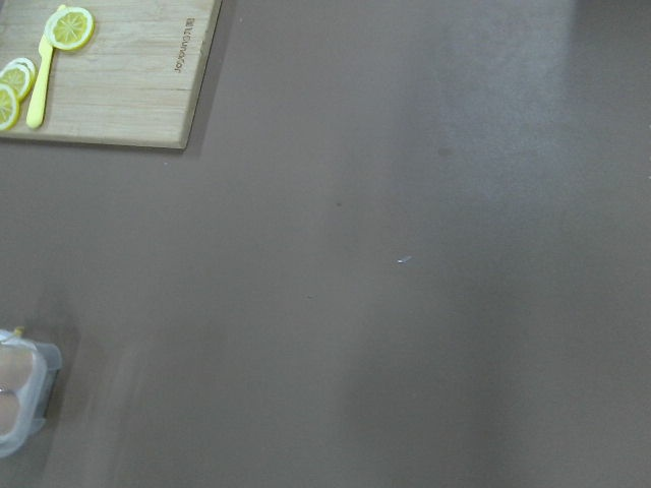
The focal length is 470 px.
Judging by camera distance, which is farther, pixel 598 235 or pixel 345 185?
pixel 345 185

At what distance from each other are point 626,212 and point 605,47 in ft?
0.527

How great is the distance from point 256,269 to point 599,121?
347 millimetres

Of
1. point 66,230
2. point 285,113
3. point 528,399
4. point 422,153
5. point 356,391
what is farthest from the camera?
point 66,230

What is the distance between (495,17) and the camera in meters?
0.470

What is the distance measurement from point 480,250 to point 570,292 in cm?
8.0

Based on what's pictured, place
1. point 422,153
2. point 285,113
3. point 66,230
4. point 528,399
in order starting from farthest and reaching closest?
point 66,230 → point 285,113 → point 422,153 → point 528,399

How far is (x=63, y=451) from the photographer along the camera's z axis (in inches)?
18.94

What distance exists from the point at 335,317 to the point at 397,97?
0.230 meters

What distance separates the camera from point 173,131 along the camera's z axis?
51.8 cm

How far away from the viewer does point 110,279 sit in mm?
515

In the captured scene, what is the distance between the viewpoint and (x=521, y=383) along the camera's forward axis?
38.9 centimetres

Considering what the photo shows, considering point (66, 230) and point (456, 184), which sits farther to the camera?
point (66, 230)

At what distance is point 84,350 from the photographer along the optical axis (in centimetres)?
50.3

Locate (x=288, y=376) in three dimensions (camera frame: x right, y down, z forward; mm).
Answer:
(-36, 126, 440)

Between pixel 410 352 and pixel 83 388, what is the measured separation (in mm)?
342

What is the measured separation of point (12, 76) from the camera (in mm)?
590

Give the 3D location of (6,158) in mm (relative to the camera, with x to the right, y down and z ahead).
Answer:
(-407, -108, 596)

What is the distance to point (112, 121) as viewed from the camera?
54.4 centimetres

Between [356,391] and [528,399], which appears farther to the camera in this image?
[356,391]

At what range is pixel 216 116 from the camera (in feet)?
1.733

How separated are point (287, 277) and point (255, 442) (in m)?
0.156

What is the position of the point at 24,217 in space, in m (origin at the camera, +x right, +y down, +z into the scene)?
(-0.364, -0.031, 0.566)
